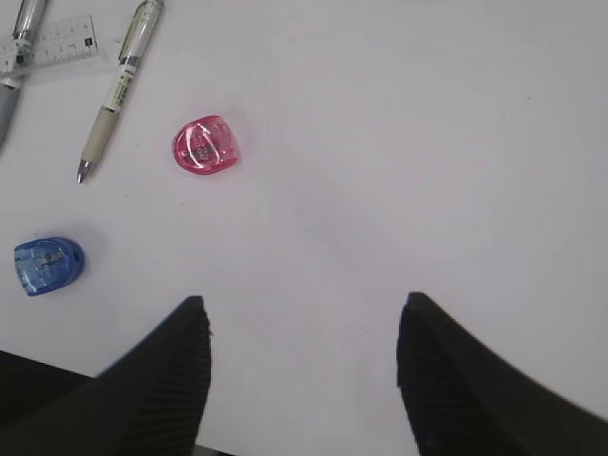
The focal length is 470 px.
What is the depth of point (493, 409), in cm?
7.0
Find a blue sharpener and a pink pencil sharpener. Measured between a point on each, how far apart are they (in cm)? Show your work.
Blue sharpener: at (49, 263), depth: about 31.4 cm
Pink pencil sharpener: at (205, 149), depth: about 31.7 cm
Difference across the image: about 12.8 cm
Depth difference = 31.7 - 31.4 = 0.3 cm
Straight-line distance = sqrt(difference across the image^2 + depth difference^2) = sqrt(12.8^2 + 0.3^2) = 12.8 cm
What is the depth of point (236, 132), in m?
0.335
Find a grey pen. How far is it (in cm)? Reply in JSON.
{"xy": [26, 18], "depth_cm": 32.1}
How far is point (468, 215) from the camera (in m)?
0.337
